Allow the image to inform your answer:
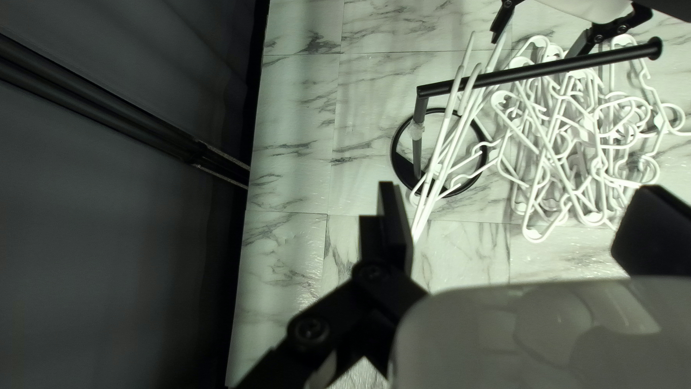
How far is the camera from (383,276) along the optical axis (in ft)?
0.349

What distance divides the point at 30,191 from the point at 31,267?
0.088 metres

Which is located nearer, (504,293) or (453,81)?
(504,293)

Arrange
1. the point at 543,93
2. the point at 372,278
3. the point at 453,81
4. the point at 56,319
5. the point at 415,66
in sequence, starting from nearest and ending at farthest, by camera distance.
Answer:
the point at 372,278 → the point at 453,81 → the point at 56,319 → the point at 543,93 → the point at 415,66

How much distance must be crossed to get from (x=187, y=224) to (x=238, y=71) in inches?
15.01

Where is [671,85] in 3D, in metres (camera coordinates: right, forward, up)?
(0.518, 0.627, 0.190)

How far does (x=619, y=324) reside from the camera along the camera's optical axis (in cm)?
7.4

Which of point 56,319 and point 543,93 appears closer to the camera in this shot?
point 56,319

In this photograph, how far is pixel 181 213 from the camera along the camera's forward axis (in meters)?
0.730

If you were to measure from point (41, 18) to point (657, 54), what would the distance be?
635 millimetres

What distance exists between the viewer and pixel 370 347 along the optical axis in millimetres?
112

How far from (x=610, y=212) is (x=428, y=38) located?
422 millimetres

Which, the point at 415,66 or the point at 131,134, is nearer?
the point at 131,134

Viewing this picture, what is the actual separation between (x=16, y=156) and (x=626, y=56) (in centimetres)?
61.5

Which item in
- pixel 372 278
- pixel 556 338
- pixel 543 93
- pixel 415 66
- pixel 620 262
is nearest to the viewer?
pixel 556 338

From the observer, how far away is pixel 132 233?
0.612 meters

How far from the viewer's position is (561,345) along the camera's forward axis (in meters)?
0.071

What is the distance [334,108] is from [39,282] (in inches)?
20.09

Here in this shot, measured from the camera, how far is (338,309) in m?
0.104

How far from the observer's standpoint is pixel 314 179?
718 mm

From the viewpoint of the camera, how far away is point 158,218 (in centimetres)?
66.9

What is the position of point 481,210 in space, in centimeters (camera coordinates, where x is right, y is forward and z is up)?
(22.4, 65.5, -0.9)

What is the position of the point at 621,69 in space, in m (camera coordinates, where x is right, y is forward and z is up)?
(0.452, 0.647, 0.222)
